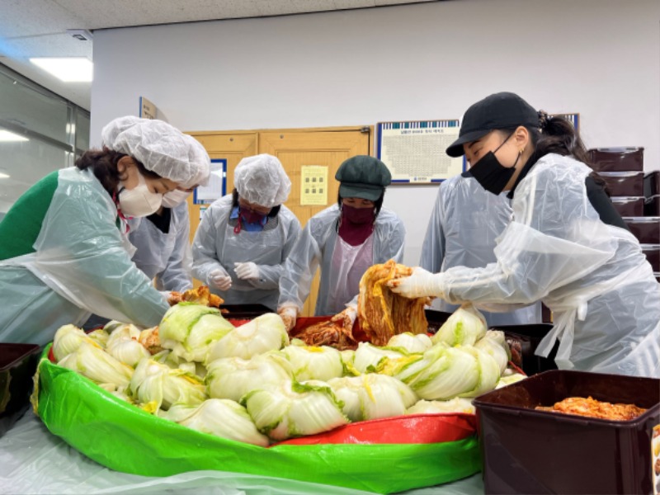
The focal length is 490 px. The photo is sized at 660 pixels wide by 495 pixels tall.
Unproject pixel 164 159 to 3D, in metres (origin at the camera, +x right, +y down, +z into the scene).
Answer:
(-0.67, -0.36, 2.00)

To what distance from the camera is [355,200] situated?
262 cm

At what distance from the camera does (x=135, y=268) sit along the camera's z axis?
67.2 inches

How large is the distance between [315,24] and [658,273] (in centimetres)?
355

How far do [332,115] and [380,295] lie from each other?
10.6ft

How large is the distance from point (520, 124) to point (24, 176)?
7.02 meters

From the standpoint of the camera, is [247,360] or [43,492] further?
[247,360]

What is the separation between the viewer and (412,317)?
72.1 inches

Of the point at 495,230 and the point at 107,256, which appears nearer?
the point at 107,256

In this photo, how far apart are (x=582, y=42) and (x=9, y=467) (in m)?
4.73

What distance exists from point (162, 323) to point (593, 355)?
1318mm

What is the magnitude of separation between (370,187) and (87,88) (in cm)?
568

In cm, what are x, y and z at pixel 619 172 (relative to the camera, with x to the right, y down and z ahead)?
(208, -54, 354)

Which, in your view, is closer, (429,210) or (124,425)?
(124,425)

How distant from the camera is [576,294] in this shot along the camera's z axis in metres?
1.57

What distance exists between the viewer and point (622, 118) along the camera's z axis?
410 cm

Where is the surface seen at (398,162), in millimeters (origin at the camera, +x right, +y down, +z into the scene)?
(615, -764, 4469)

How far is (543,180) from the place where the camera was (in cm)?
155

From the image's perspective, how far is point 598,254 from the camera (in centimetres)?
149

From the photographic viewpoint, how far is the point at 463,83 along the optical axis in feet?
14.4

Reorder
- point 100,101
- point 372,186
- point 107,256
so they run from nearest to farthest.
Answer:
point 107,256, point 372,186, point 100,101

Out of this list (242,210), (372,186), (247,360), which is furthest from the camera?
(242,210)

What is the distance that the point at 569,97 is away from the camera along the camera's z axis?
13.7ft
